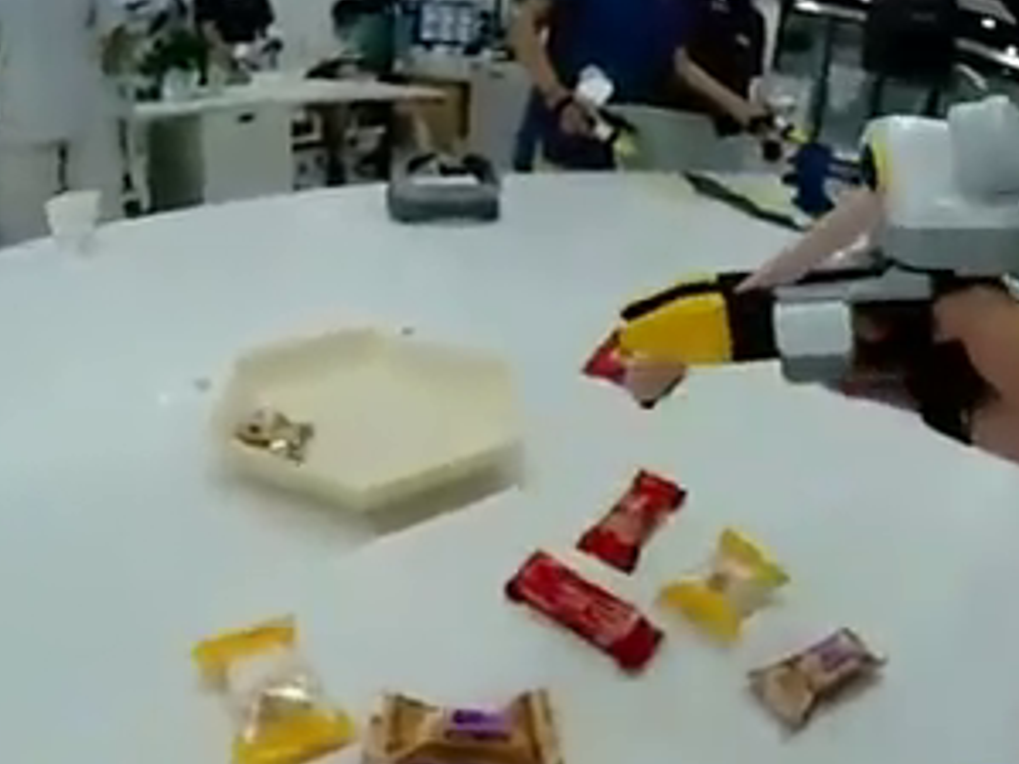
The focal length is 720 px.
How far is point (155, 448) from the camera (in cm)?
47.6
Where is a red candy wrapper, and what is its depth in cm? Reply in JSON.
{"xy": [564, 598], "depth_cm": 36.2}
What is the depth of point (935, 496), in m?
0.483
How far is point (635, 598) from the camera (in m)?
0.383
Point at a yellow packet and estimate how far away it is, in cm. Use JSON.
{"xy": [291, 728], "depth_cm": 29.2}
